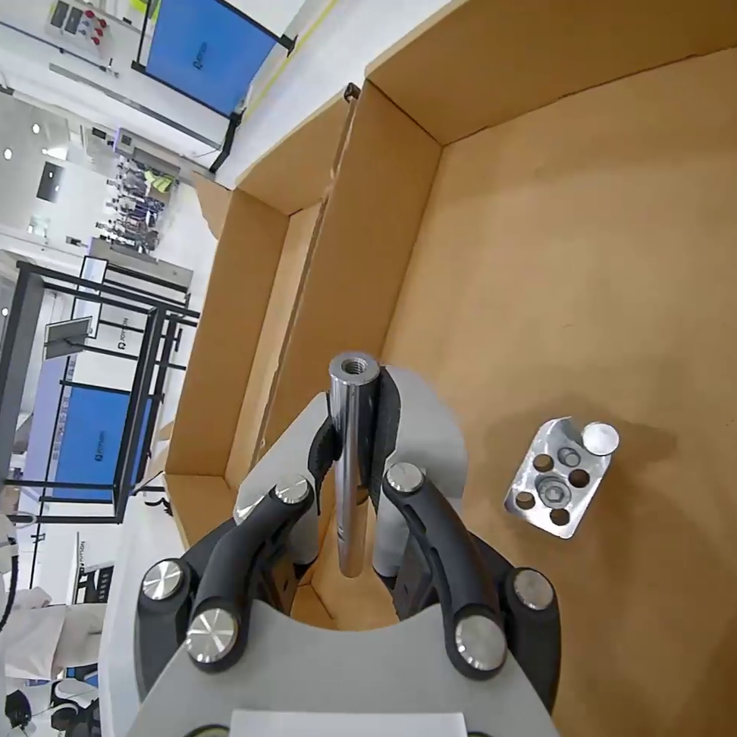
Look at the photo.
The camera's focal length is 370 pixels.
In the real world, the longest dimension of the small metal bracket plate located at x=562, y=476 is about 4.2 centimetres.
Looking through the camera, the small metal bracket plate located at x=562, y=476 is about 12.8 centimetres away.
